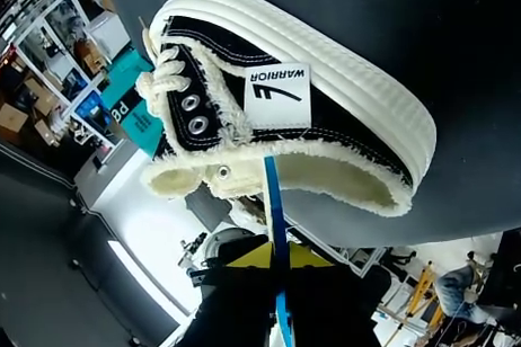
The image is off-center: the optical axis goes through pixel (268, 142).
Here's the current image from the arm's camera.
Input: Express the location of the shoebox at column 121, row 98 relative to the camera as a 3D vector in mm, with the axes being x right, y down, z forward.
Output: (-350, -121, 444)
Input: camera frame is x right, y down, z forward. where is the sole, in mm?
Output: (49, -22, 101)
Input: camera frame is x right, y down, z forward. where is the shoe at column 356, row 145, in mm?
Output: (37, -3, 105)
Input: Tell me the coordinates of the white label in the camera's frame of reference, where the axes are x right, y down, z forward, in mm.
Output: (1, -31, 111)
